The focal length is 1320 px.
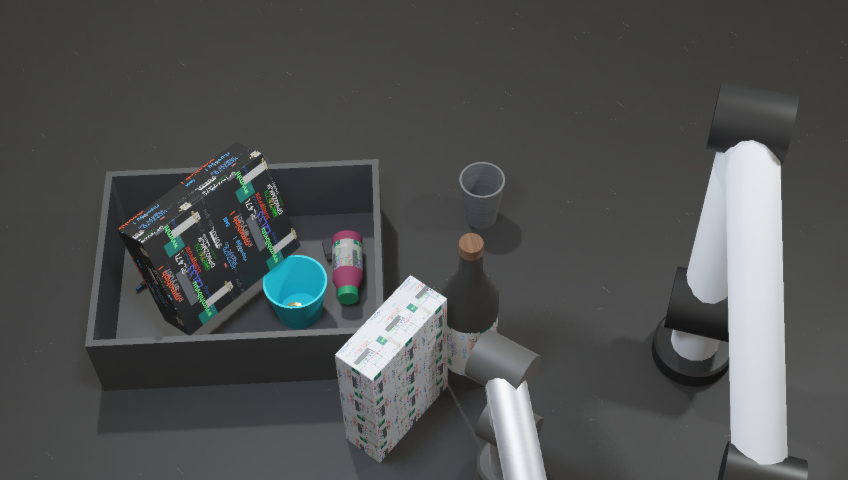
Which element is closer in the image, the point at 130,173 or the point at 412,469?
the point at 412,469

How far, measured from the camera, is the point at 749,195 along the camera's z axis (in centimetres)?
156.6

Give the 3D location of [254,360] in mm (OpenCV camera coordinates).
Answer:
(-233, 165, 1806)

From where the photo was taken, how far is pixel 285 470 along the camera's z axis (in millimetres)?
1777

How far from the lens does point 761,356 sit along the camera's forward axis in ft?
5.072

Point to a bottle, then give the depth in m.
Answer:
[347, 265], 1.909 m

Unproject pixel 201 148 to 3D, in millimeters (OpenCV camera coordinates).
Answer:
(-357, -147, 2112)

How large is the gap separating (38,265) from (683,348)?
960 mm

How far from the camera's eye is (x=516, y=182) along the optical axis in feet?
6.763

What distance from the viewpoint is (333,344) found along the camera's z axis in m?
1.782

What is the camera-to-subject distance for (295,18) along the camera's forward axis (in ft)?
7.485

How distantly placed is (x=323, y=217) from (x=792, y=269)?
0.710m

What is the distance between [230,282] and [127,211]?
0.272 m

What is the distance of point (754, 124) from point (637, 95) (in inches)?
24.03

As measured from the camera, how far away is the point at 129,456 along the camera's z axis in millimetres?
1793

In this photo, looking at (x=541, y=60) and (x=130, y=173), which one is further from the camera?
(x=541, y=60)

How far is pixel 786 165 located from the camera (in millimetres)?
2073

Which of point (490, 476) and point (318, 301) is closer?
point (490, 476)
